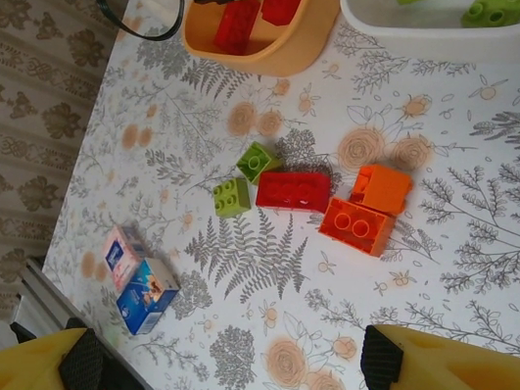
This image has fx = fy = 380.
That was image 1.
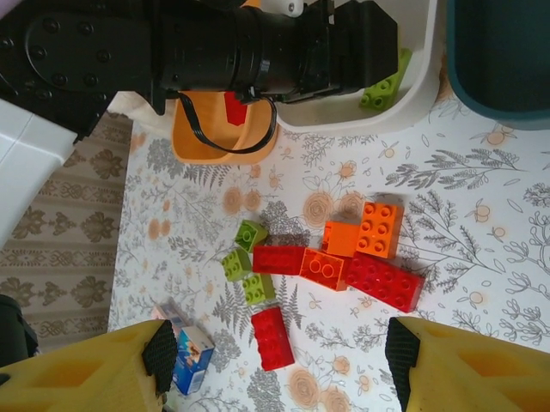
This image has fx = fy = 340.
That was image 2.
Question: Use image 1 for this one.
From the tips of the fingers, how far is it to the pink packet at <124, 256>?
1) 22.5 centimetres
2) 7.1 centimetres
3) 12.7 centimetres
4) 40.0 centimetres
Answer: 4)

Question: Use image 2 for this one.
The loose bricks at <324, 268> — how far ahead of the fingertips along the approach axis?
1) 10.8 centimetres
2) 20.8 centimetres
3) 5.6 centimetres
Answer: 2)

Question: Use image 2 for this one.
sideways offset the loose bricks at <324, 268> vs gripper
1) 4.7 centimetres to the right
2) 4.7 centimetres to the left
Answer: 1)

